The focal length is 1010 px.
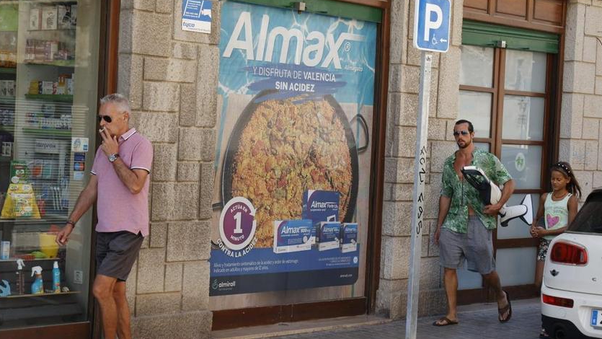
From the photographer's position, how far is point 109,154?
720cm

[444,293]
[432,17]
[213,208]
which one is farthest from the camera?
[444,293]

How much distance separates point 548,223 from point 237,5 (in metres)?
3.66

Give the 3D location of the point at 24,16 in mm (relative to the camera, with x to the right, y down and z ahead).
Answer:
(-2187, -1214, 8044)

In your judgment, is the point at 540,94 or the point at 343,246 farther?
the point at 540,94

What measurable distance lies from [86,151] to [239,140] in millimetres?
1540

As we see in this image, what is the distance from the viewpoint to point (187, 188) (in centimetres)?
857

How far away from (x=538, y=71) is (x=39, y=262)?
710cm

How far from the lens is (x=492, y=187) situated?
32.9 feet

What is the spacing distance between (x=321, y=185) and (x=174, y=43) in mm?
2330

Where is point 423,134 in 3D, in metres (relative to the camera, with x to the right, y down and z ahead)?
(0.92, -0.26, 7.58)

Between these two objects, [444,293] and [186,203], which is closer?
[186,203]

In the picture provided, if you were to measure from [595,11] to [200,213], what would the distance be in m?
6.73

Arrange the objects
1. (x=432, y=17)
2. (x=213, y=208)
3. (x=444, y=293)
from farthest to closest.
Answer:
(x=444, y=293) → (x=213, y=208) → (x=432, y=17)

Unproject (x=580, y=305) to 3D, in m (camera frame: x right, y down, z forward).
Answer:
(2.15, 1.04, 7.77)

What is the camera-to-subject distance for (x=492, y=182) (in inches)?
399

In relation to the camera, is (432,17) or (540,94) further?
(540,94)

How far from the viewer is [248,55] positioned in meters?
9.34

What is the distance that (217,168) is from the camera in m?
9.12

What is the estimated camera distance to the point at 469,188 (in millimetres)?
10232

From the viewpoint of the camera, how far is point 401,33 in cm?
1046

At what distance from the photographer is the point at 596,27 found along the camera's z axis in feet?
42.5

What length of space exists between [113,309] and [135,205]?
0.76m
